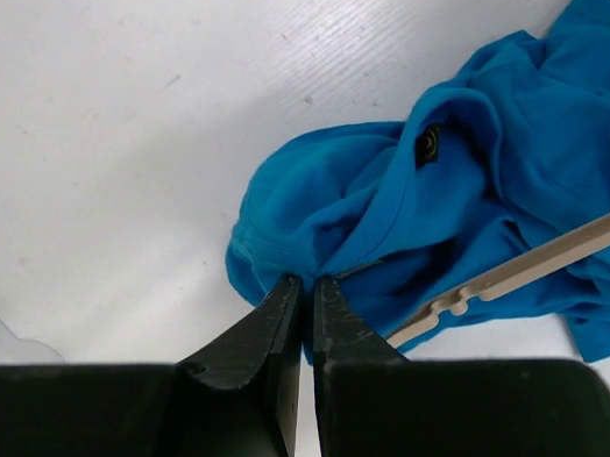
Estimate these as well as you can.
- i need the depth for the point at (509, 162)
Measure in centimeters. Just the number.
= 22.9
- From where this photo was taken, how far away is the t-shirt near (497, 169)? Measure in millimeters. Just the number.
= 231
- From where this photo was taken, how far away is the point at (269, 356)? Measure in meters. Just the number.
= 0.081
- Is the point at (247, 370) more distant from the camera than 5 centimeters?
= yes
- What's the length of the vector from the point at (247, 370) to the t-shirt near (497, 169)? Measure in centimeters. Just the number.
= 20.0
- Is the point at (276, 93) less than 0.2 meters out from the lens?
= no
